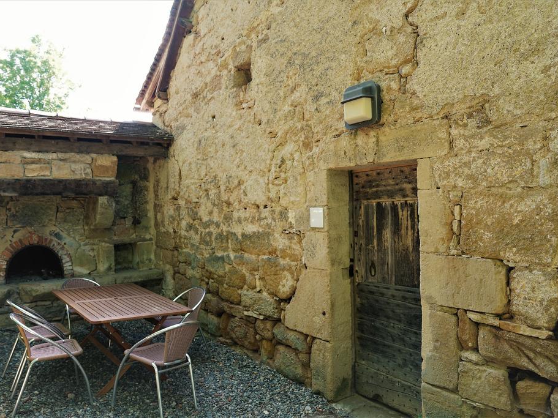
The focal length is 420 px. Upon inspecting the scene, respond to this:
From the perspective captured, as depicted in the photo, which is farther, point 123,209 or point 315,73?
point 123,209

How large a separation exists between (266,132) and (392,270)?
175cm

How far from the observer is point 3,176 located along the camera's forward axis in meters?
4.86

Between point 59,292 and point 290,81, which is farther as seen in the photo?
point 59,292

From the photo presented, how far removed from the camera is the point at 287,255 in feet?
12.5

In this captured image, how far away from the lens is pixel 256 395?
11.7 ft

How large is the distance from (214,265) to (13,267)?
3.11 metres

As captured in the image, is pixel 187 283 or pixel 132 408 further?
pixel 187 283

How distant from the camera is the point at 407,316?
123 inches

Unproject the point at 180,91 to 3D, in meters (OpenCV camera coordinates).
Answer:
(-1.36, -1.62, 5.87)

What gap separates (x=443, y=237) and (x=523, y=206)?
1.62ft

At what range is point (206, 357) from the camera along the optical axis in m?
4.39

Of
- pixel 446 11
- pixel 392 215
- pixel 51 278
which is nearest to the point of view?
pixel 446 11

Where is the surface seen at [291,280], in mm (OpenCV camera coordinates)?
(109, 634, 3754)

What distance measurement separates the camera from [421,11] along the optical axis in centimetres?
273

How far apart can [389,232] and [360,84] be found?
1.12 meters

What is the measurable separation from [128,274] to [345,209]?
375 cm

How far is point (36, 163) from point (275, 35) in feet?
10.6

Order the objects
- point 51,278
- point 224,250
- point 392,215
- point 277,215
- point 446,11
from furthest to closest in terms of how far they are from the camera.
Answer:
point 51,278, point 224,250, point 277,215, point 392,215, point 446,11

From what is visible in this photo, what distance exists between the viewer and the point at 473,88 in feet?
8.12

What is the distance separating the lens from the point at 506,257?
235cm

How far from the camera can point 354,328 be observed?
3.55 meters

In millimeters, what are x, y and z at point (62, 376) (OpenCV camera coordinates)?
(-1950, 1514, 3836)
